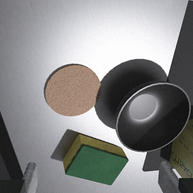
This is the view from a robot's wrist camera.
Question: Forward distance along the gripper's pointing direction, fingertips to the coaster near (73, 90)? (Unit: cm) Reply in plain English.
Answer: Only counting the approach direction, the coaster near (73, 90) is forward of the fingertip plane by 28.6 cm.

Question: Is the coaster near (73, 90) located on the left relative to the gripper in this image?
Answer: Yes.

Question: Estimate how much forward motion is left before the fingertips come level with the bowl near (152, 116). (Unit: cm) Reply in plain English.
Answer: The bowl near (152, 116) lies ahead of the gripper tips, along the gripper axis, by 33.6 cm.

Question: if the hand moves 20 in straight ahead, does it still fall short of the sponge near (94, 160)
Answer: No.

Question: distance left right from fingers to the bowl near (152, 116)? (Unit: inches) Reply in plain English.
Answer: Lining my fingers up with the bowl near (152, 116) takes a sideways move of 5.5 in to the right.

